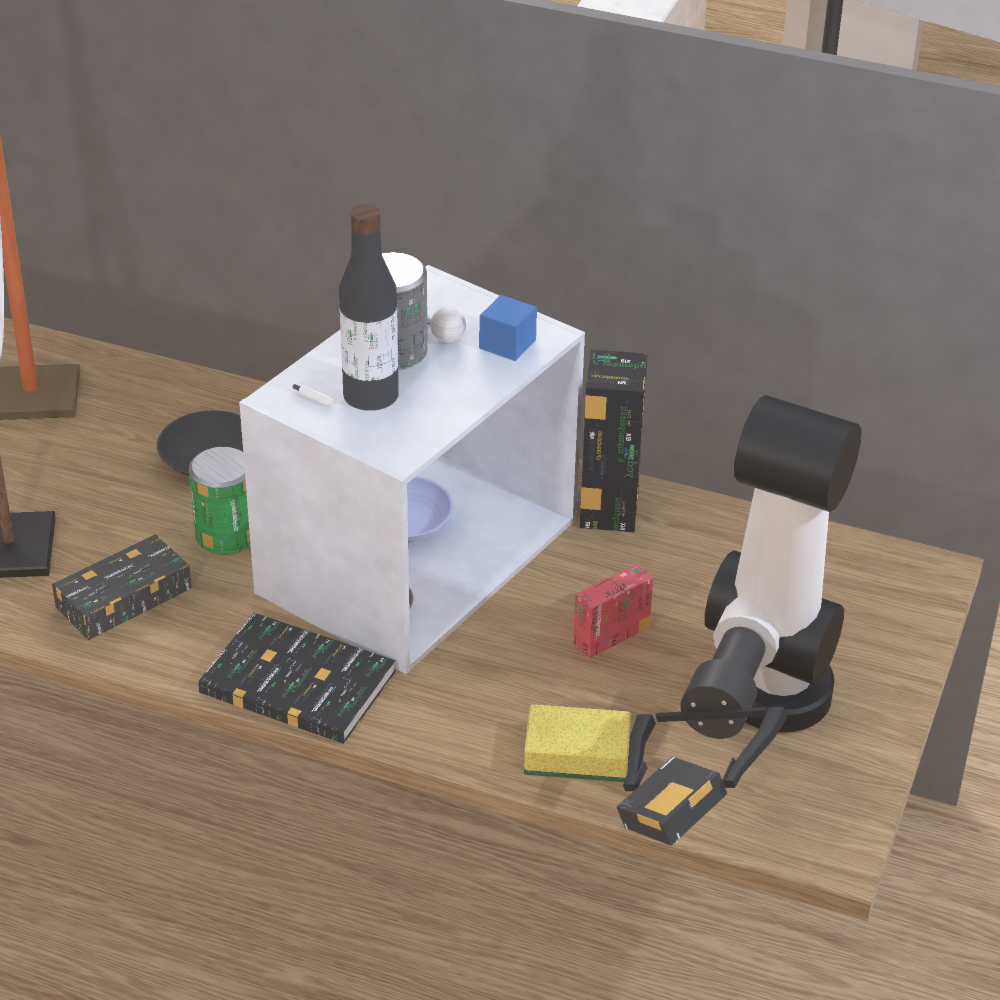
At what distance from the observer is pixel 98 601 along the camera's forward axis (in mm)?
2507

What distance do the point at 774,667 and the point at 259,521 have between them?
23.36 inches

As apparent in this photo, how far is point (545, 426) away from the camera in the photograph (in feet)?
8.582

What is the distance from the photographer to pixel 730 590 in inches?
93.49

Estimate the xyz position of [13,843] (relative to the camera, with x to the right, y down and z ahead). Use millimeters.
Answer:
(-707, 499, 3244)

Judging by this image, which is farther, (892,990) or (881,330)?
(892,990)

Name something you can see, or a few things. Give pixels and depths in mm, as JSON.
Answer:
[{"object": "book", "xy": [297, 677], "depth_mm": 2445}, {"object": "ball", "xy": [448, 324], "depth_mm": 2459}]

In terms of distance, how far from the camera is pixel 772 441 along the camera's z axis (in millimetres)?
2160

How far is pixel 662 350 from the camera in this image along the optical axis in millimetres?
3007

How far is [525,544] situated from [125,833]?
956 millimetres

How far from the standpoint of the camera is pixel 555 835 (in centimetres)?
326.9

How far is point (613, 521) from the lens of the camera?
8.721 ft

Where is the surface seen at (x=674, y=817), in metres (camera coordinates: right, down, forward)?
(0.166, 0.302, 2.121)

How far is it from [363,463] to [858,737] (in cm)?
61.2

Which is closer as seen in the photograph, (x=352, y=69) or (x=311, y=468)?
(x=311, y=468)

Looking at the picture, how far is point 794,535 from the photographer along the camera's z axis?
2.233m

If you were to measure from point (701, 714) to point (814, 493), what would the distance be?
0.877 ft

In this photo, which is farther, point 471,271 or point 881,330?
point 471,271
